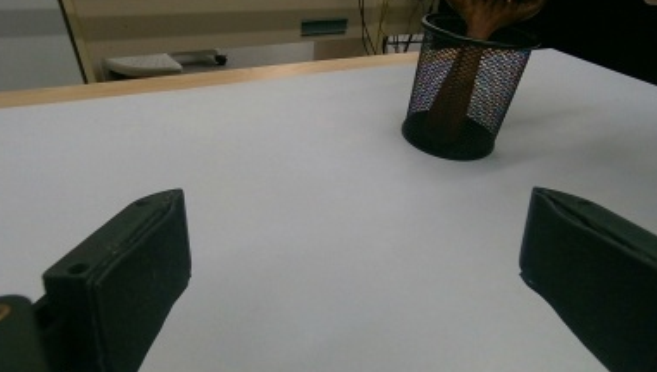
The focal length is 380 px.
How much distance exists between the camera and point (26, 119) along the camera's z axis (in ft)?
1.024

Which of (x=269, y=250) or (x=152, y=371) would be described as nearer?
(x=152, y=371)

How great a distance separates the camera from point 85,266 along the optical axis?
6.0 cm

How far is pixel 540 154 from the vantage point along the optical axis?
338 millimetres

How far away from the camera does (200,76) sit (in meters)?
0.441

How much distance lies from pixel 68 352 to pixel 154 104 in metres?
0.342

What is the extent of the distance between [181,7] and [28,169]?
47.42 inches

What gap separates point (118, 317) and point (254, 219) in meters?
0.176

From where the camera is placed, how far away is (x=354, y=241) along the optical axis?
23.1cm

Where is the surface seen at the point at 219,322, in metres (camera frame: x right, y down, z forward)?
(-0.053, 0.066, 0.179)

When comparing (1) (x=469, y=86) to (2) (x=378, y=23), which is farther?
(2) (x=378, y=23)

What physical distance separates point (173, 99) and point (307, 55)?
75.72 inches

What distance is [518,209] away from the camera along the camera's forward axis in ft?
0.890

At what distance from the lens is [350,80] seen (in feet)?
1.469

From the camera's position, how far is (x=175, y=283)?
84 mm

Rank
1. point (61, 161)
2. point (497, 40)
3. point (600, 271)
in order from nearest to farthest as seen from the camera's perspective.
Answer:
1. point (600, 271)
2. point (61, 161)
3. point (497, 40)

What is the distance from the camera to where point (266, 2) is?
4.519 feet

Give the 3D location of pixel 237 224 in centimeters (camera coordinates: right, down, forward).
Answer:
(-5.8, 2.4, 23.3)

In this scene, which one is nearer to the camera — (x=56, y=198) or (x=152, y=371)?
(x=152, y=371)

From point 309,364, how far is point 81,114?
1.001 feet

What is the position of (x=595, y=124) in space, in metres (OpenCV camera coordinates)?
(0.279, -0.064, 0.398)

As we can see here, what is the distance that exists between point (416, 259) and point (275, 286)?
8.5 cm

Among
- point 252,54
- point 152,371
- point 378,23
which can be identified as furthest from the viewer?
point 252,54
